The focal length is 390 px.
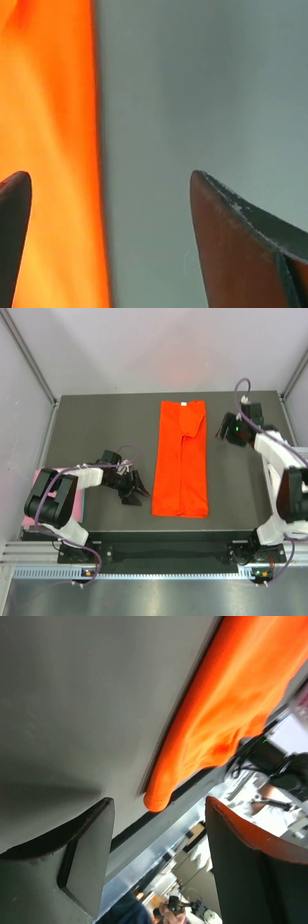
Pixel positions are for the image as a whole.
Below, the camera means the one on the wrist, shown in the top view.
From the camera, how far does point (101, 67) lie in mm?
251

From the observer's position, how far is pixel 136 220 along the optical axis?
0.273 m

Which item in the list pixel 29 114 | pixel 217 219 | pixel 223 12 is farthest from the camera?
pixel 29 114

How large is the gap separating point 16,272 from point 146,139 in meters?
0.143

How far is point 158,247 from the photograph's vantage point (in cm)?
27.4

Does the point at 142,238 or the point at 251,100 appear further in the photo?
the point at 142,238

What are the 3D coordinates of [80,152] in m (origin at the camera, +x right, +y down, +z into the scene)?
(-0.049, -0.001, 0.256)

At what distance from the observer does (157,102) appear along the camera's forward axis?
0.247 meters

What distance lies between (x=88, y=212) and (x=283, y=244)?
195 mm

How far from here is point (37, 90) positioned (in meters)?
0.249

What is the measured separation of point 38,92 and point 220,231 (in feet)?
0.584

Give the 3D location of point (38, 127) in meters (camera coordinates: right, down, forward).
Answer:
(-0.078, -0.018, 0.255)

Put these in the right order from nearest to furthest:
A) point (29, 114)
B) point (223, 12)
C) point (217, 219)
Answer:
point (217, 219)
point (223, 12)
point (29, 114)

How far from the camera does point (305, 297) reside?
0.065 metres

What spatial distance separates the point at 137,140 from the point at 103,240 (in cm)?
7.9

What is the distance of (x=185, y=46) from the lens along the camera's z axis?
23.3 centimetres

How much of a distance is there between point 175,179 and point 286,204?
0.226 feet

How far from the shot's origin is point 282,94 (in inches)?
8.90

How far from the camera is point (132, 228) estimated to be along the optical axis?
0.904 ft

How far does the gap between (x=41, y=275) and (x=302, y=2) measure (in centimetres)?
25.6

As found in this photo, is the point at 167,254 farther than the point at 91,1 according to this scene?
Yes

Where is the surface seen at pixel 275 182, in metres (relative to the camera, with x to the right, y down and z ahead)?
(0.072, 0.017, 0.240)

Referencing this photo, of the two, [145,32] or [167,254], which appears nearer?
[145,32]
